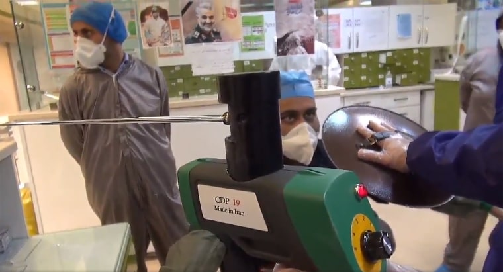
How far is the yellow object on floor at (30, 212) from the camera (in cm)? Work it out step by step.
Edge pixels: (23, 183), (33, 235)
Actual size: about 27.1 cm
Size in pixels = sqrt((33 - 23)^2 + (235 - 183)^2) = 53 px
Focal length: about 420 px
Depth = focal length * actual size / size in pixels = 420 * 27.1 / 53 = 214.8 cm
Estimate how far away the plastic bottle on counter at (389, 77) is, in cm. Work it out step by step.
Edge pixels: (388, 69), (388, 88)
Actual size: about 17.3 cm
Size in pixels = 88 - 69 = 19 px
Depth = focal length * actual size / size in pixels = 420 * 17.3 / 19 = 382.4 cm
